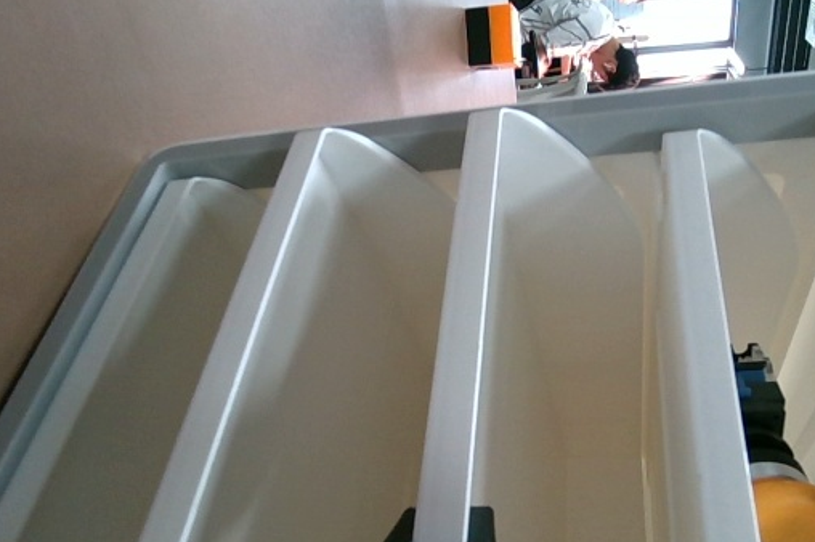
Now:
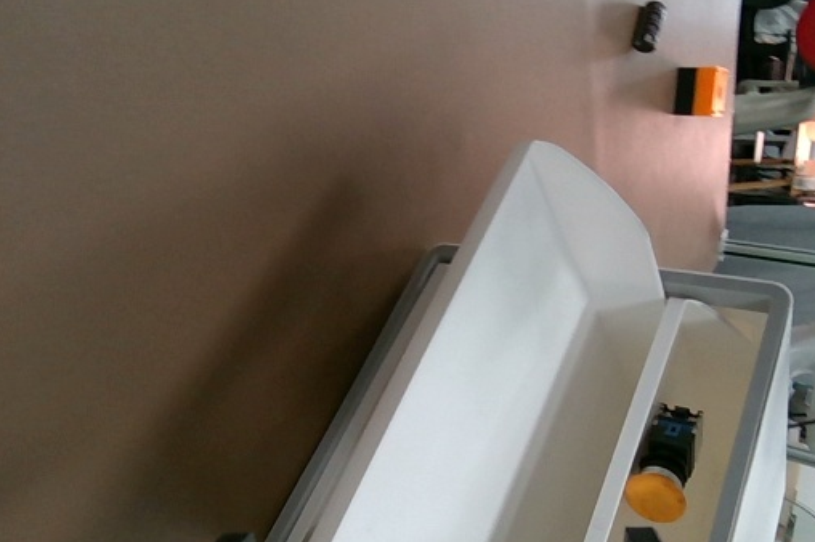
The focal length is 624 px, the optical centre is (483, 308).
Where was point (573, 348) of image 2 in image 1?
[497, 271]
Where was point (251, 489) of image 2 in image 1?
out of view
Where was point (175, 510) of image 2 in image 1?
out of view
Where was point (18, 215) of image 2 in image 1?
out of view
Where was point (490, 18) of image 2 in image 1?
out of view
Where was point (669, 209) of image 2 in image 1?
hidden
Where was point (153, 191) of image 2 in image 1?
out of view
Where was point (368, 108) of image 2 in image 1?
out of view
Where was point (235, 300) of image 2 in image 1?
out of view
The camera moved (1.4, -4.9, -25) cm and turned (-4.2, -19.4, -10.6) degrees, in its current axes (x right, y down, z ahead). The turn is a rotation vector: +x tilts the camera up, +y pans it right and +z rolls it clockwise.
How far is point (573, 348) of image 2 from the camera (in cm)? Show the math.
Match in image 1: (497, 271)
Lens distortion: small
Without the rotation = (497, 271) rotated by (4.2, 19.4, 10.6) degrees = (730, 245)
Shift in x = 730 - 573 = 157 px
Pixels from centre = 730 - 483 = 247 px
Depth = (focal length * move right - pixels from centre * move ahead) / shift = (624 * 1.4 - 247 * (-25)) / 157 = (873.6 - (-6175)) / 157 = 7048.6 / 157 = 44.9 cm
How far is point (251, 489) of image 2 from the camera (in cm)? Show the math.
Match in image 1: out of view, so can't triangulate
Depth: about 41.8 cm
